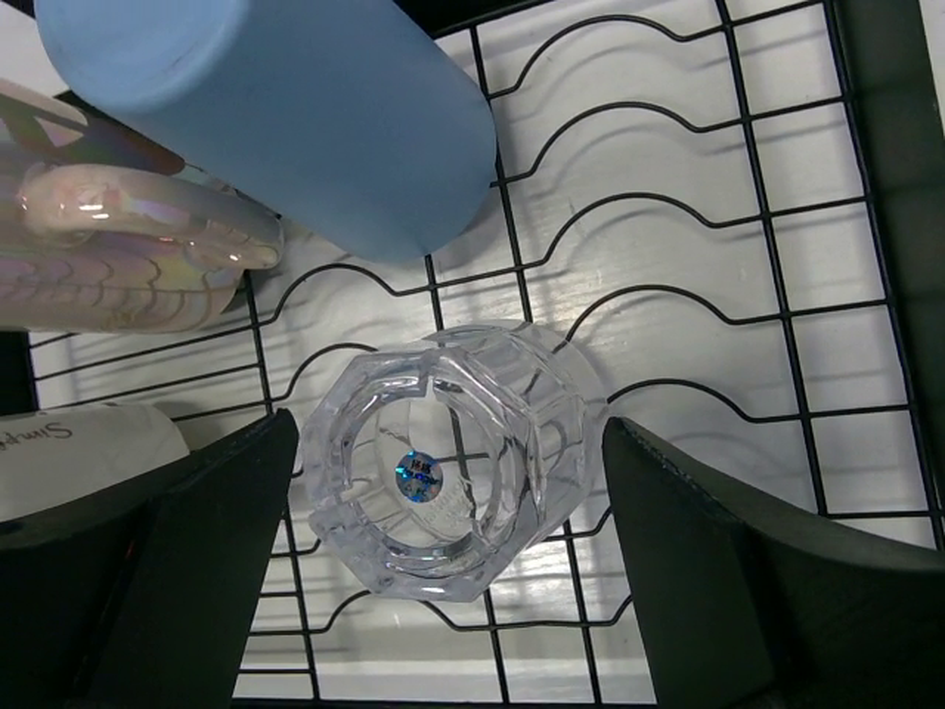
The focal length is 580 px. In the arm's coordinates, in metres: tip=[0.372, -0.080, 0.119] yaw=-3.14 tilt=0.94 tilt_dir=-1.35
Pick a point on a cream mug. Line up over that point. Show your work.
Cream mug: at (76, 458)
Going straight down, the gripper lands at: (447, 426)
Offset right in the image ~ -0.167 m
Offset up in the image ~ -0.023 m
Image right, in the arm's axes = (cos(yaw), sin(yaw)) = (cos(-3.14), sin(-3.14)) = (-1.000, -0.002)
Image up, in the arm's axes = (-sin(yaw), cos(yaw)) = (0.002, -1.000)
Move = offset right * image right + offset up * image up = -0.167 * (-1.000, -0.002) + (-0.023) * (0.002, -1.000) = (0.167, 0.023) m
Target = tip + move = (0.372, -0.080) + (0.167, 0.023) = (0.539, -0.057) m
Distance to move = sqrt(0.167**2 + 0.023**2) = 0.169 m
Already lined up (within 0.02 m)? 0.169 >= 0.02, so no
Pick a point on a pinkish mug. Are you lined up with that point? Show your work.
Pinkish mug: at (118, 251)
Going straight down, the gripper lands at: (447, 426)
Offset right in the image ~ -0.131 m
Offset up in the image ~ 0.055 m
Image right, in the arm's axes = (cos(yaw), sin(yaw)) = (cos(-3.14), sin(-3.14)) = (-1.000, -0.002)
Image up, in the arm's axes = (-sin(yaw), cos(yaw)) = (0.002, -1.000)
Move = offset right * image right + offset up * image up = -0.131 * (-1.000, -0.002) + 0.055 * (0.002, -1.000) = (0.131, -0.055) m
Target = tip + move = (0.372, -0.080) + (0.131, -0.055) = (0.503, -0.135) m
Distance to move = sqrt(0.131**2 + (-0.055)**2) = 0.142 m
Lined up (within 0.02 m)? 0.142 >= 0.02, so no
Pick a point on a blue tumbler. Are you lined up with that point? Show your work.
Blue tumbler: at (296, 117)
Going straight down, the gripper lands at: (447, 426)
Offset right in the image ~ -0.032 m
Offset up in the image ~ 0.074 m
Image right, in the arm's axes = (cos(yaw), sin(yaw)) = (cos(-3.14), sin(-3.14)) = (-1.000, -0.002)
Image up, in the arm's axes = (-sin(yaw), cos(yaw)) = (0.002, -1.000)
Move = offset right * image right + offset up * image up = -0.032 * (-1.000, -0.002) + 0.074 * (0.002, -1.000) = (0.032, -0.074) m
Target = tip + move = (0.372, -0.080) + (0.032, -0.074) = (0.404, -0.154) m
Distance to move = sqrt(0.032**2 + (-0.074)**2) = 0.081 m
Lined up (within 0.02 m)? 0.081 >= 0.02, so no
